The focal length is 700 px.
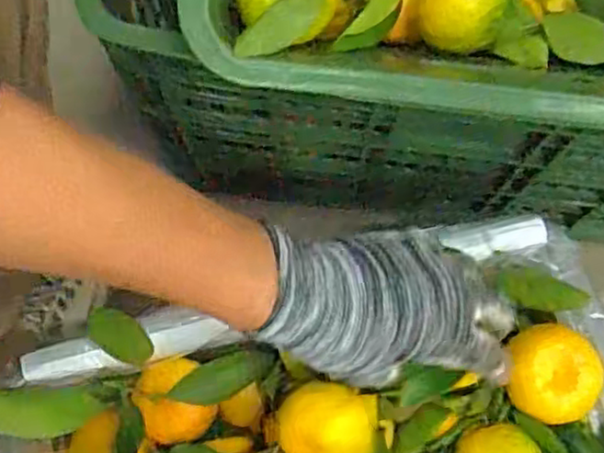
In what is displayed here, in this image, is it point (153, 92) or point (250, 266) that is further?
point (153, 92)

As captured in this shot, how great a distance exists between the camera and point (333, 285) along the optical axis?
0.35 metres

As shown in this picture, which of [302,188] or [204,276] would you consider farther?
[302,188]

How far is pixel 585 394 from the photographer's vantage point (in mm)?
464

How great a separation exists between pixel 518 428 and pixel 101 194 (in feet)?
1.07

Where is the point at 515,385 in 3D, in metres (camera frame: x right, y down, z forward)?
(0.142, 0.105, 0.468)

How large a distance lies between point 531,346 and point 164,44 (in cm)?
31.3

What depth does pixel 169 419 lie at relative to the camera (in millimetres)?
510

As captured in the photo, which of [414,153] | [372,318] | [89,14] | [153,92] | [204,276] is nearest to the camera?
[204,276]

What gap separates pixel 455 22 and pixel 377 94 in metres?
0.07

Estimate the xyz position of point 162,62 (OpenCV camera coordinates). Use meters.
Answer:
(-0.091, -0.107, 0.451)

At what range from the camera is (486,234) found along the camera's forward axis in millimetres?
501

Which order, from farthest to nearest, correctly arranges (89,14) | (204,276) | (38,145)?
(89,14), (204,276), (38,145)

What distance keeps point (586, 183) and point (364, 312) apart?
0.945 feet

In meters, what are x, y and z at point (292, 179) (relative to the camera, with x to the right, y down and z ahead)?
(-0.008, -0.042, 0.623)

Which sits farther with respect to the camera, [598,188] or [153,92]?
[598,188]

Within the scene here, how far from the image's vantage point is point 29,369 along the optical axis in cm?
47.1

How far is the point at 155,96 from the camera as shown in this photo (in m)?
0.51

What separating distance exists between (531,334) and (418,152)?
162 millimetres

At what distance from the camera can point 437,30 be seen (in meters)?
0.45

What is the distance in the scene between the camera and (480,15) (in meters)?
0.43

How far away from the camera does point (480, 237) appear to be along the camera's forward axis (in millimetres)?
500

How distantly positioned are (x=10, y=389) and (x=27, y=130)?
0.854 ft
